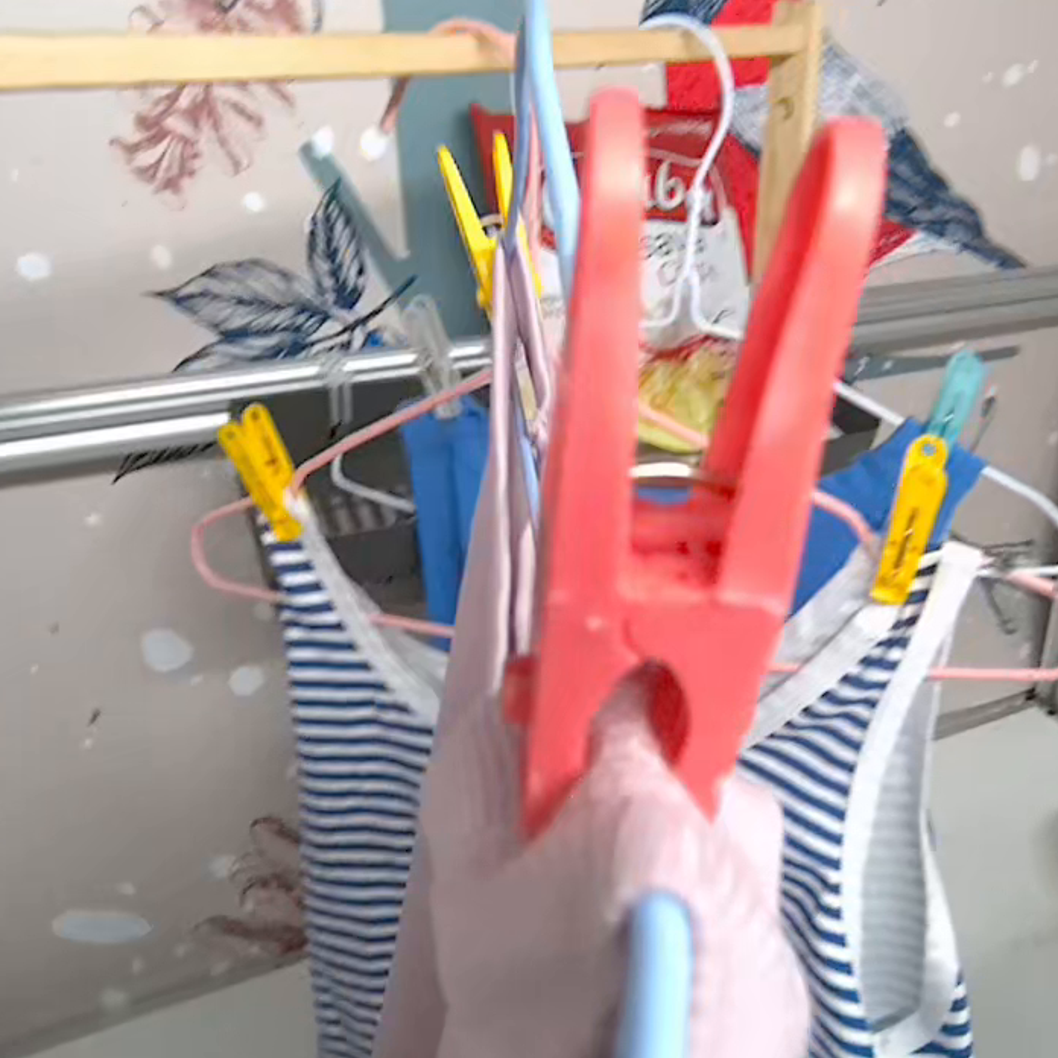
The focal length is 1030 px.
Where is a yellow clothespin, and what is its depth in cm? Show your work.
Pixel: (918, 497)
Endpoints: (892, 604), (935, 435)
Size in the image = √((935 - 892)² + (604 - 435)²) = 174 px
Actual size ≈ 6.0 cm
Depth = focal length · actual size / size in the image = 1030 · 6.0 / 174 = 35.5 cm
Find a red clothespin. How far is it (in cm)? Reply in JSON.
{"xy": [614, 625], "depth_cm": 9.4}
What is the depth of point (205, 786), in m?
0.752
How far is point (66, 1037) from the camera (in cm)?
73.0
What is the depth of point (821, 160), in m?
0.084
